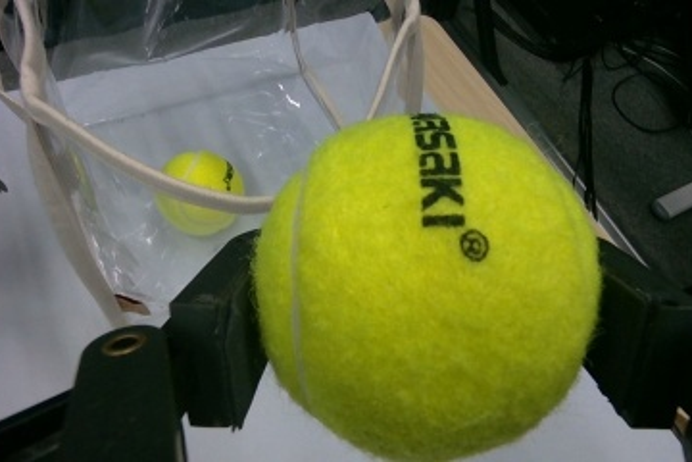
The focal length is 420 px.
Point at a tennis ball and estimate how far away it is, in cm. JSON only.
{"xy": [427, 276], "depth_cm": 6.1}
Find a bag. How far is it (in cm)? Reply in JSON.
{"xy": [160, 77], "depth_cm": 41.7}
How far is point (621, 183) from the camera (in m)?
1.310
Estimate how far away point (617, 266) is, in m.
0.081
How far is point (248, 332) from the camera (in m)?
0.079
